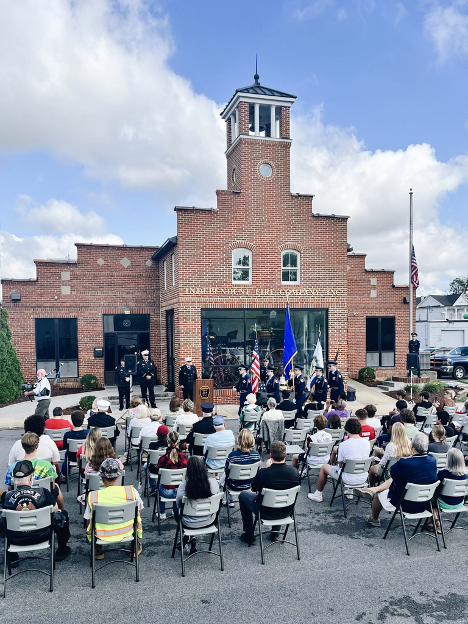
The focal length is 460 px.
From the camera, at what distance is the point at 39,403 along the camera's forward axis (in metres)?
12.0

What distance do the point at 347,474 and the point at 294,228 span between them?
1222 cm

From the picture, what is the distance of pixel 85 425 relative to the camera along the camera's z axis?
1389 cm

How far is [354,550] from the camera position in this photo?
20.5 ft

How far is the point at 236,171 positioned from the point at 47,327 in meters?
10.5

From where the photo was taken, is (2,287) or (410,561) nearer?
(410,561)

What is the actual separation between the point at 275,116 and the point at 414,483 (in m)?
15.8

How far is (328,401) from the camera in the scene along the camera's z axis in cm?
1219

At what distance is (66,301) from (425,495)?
17.4 m

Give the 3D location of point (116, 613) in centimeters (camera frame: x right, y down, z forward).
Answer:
(-122, 314, 481)

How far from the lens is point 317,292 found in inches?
728

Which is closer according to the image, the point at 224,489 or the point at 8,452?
the point at 224,489

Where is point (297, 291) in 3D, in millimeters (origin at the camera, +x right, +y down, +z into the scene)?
(2486, -805, 18219)

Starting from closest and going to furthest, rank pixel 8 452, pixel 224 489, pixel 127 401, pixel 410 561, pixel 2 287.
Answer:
pixel 410 561 → pixel 224 489 → pixel 8 452 → pixel 127 401 → pixel 2 287

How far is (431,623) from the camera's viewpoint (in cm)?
469

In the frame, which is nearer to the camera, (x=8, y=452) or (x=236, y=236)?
(x=8, y=452)

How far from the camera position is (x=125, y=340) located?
21.2 m

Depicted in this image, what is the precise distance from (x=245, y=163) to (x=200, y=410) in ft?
31.0

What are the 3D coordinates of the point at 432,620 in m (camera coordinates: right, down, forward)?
(2.03, 3.16, 4.74)

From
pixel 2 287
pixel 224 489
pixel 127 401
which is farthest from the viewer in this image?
pixel 2 287

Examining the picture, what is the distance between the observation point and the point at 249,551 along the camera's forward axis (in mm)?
6270

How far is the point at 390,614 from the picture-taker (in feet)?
15.8

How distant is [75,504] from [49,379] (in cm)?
1305
